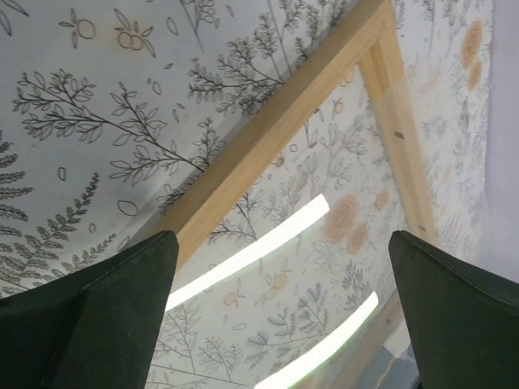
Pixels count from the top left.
Is the fingertip distance to the wooden frame bar at x=362, y=43 shorter than 50 mm? Answer yes or no.

No.

